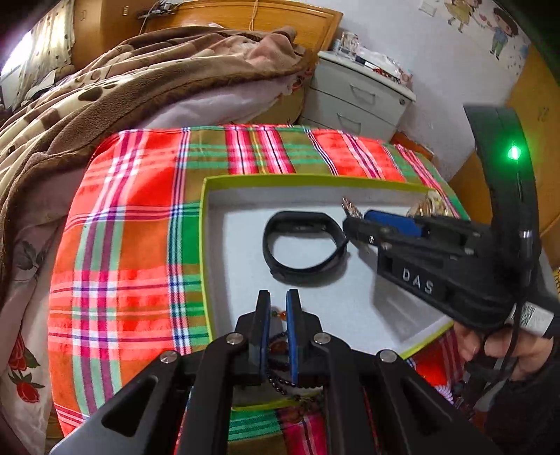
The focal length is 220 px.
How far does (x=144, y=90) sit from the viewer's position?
0.27 m

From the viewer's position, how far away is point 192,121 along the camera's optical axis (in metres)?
0.35

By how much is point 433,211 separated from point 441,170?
1331 mm

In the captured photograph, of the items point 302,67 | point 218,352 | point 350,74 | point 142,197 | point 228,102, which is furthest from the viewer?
point 350,74

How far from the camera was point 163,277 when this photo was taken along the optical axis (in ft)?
0.44

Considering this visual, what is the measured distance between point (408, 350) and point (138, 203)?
0.788 ft

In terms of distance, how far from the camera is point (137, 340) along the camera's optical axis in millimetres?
106

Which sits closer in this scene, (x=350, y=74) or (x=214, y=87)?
(x=214, y=87)

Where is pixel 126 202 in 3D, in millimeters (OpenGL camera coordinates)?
(-128, 33, -150)

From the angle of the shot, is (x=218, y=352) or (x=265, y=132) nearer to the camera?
(x=218, y=352)

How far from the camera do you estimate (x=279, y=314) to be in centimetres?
13.4

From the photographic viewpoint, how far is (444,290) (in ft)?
0.24

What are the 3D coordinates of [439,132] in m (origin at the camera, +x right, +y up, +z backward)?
(0.962, 0.643, -0.881)

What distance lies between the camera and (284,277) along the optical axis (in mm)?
149

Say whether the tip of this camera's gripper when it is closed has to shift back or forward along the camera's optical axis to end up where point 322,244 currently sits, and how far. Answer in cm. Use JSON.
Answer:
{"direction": "forward", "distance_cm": 4.3}

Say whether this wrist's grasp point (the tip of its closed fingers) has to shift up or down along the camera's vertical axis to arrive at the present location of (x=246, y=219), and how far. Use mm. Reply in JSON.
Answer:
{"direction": "up", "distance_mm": 52}

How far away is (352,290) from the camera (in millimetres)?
157

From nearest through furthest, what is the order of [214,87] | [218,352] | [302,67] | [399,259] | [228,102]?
[218,352], [399,259], [214,87], [228,102], [302,67]

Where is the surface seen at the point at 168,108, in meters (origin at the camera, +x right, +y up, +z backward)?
(-0.198, 0.241, -0.303)

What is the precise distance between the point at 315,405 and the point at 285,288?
85mm

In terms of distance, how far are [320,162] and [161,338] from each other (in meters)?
0.23

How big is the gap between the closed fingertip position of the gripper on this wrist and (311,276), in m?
0.04

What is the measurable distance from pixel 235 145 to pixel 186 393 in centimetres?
23.2

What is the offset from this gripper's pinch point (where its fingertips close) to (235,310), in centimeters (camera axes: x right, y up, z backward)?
(-2.6, -1.0, -0.2)

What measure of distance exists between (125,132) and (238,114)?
32.6 cm

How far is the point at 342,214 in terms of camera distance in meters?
0.20

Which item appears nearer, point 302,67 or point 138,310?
point 138,310
